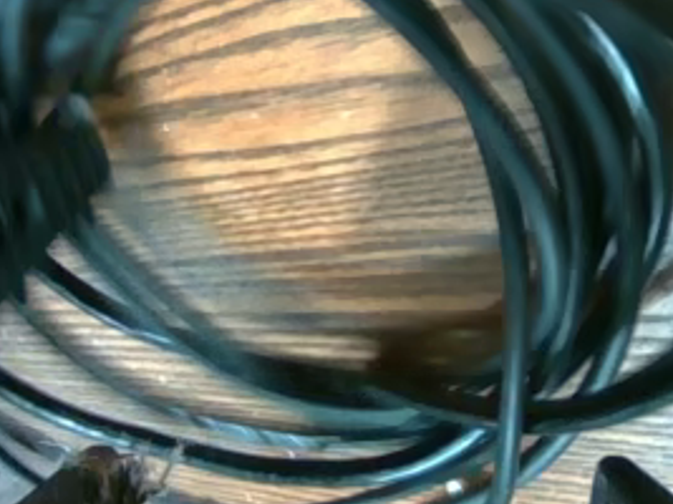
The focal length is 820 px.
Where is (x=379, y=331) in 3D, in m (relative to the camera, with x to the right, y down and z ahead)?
(0.009, 0.015, 0.163)

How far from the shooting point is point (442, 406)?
0.503 ft

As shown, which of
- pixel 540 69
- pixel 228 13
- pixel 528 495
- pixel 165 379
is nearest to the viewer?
pixel 540 69

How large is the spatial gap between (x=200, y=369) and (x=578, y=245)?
11.2 cm

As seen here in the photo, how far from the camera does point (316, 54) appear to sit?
129mm

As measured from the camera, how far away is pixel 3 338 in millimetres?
248

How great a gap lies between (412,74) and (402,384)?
0.219 feet

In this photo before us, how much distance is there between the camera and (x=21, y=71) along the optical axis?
5.62 inches

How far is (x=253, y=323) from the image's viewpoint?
7.15 inches

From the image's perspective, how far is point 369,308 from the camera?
0.16 m

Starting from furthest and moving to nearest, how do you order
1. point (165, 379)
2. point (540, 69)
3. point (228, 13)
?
point (165, 379) > point (228, 13) > point (540, 69)

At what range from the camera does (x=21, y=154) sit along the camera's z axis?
137 millimetres

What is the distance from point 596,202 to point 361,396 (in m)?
0.07

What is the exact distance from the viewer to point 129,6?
138 millimetres

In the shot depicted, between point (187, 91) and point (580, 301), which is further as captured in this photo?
point (187, 91)

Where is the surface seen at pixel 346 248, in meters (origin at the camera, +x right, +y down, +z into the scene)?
(0.002, -0.001, 0.153)

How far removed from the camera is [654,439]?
0.14 meters

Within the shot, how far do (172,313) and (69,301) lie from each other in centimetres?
3.7

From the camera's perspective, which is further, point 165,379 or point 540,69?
point 165,379

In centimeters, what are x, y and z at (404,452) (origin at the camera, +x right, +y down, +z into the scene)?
(1.5, 4.2, 17.5)

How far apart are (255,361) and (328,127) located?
7.0cm

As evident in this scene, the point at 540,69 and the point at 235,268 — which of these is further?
the point at 235,268

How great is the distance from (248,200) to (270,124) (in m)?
0.02
